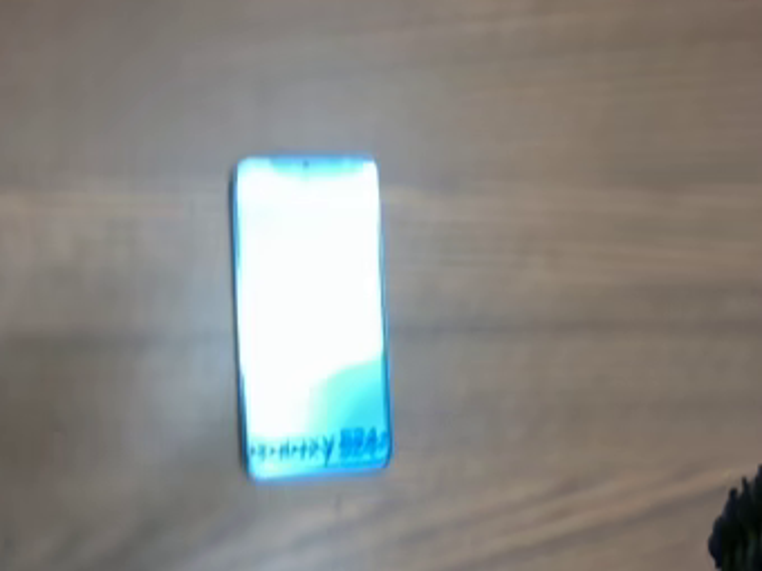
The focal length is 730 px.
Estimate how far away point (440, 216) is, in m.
0.40
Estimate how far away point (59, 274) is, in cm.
35.3
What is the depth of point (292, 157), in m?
0.39
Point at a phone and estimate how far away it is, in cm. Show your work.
Position in the image: (310, 294)
Edges: (303, 157), (318, 472)
Apparent size = sqrt((318 - 303)**2 + (472 - 157)**2) = 315 px
Actual size ~ 16.3 cm
Depth = focal length * actual size / apparent size = 730 * 16.3 / 315 = 37.8 cm
